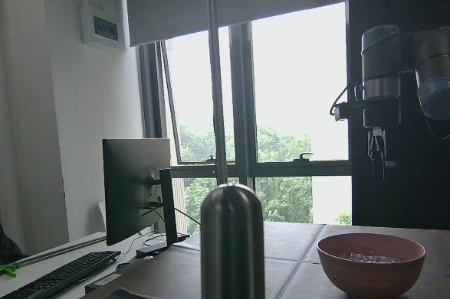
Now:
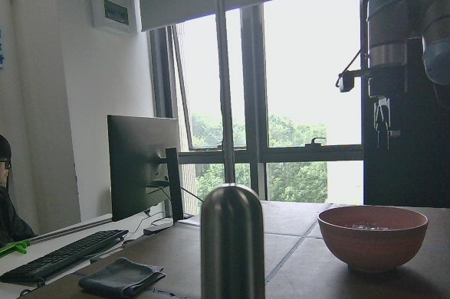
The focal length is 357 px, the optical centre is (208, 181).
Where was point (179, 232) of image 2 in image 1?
[175, 256]
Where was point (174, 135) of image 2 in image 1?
[166, 155]
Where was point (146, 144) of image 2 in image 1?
[140, 165]
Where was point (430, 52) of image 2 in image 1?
[425, 89]
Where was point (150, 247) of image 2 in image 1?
[147, 274]
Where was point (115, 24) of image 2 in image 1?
[104, 39]
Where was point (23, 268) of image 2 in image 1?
[14, 294]
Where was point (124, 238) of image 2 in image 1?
[117, 260]
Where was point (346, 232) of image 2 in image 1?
[346, 263]
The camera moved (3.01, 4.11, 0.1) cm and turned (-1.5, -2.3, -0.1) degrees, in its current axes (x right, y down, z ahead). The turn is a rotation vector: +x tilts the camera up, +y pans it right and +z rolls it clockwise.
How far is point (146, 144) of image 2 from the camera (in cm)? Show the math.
In image 1: (140, 165)
Lens distortion: small
Without the rotation = (140, 165) rotated by (1.5, 2.3, 0.1) degrees = (155, 156)
Shift in y = 156 - 144 = 12 px
Pixels from centre = 156 - 181 = -25 px
Depth = (focal length * move down - pixels from centre * move ahead) / shift = (357 * 4.11 - (-25) * 0.1) / 12 = (1467.27 - (-2.5)) / 12 = 1469.77 / 12 = 122.5 cm
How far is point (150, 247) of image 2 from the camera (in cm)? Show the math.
In image 1: (147, 274)
Lens distortion: small
Without the rotation = (147, 274) rotated by (1.5, 2.3, 0.1) degrees = (162, 263)
Shift in y = 263 - 247 = 16 px
Pixels from centre = 263 - 181 = 82 px
Depth = (focal length * move down - pixels from centre * move ahead) / shift = (357 * 4.11 - 82 * 0.1) / 16 = (1467.27 - 8.2) / 16 = 1459.07 / 16 = 91.2 cm
